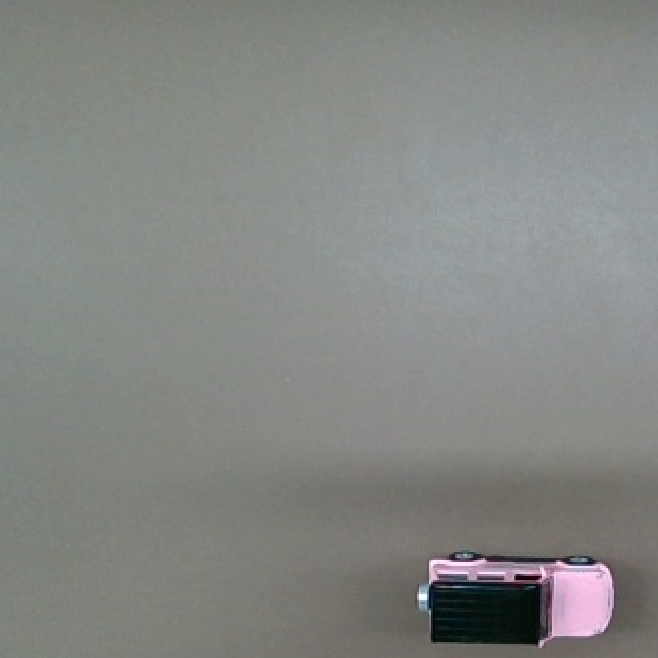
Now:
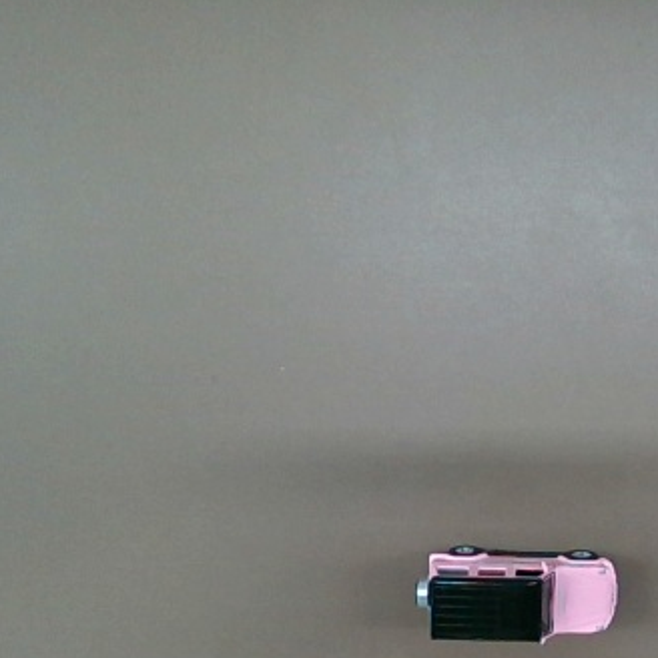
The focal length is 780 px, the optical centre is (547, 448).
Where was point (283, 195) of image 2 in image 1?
[289, 211]
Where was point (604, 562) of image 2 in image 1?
[601, 567]
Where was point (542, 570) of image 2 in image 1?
[540, 575]
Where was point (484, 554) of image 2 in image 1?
[483, 559]
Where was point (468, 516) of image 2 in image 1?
[468, 523]
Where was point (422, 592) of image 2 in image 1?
[423, 597]
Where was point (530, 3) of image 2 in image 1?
[528, 26]
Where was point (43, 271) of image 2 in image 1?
[54, 285]
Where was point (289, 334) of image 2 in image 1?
[294, 345]
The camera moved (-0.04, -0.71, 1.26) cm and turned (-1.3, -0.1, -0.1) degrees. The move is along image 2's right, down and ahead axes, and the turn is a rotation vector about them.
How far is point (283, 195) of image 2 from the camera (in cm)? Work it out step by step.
In image 1: (289, 211)
Lens distortion: small
With the camera's turn undone = (289, 211) rotated by (1.3, 0.1, 0.1) degrees = (289, 191)
Disparity in x = 289 − 283 = 6 px, too small to triangulate
Estimated depth ≈ 49.5 cm
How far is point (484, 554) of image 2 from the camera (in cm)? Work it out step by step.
In image 1: (483, 559)
Lens distortion: small
With the camera's turn undone = (483, 559) rotated by (1.3, 0.1, 0.1) degrees = (484, 541)
Disparity in y = 541 − 554 = -13 px
Pixels from centre = 541 − 448 = 93 px
Depth = (focal length × move down − pixels from centre × move ahead) ÷ disparity = (780 × (-0.71) − 93 × 1.26) ÷ (-13) = (-553.8 − 117.18) ÷ (-13) = -670.98 ÷ (-13) = 51.6 cm
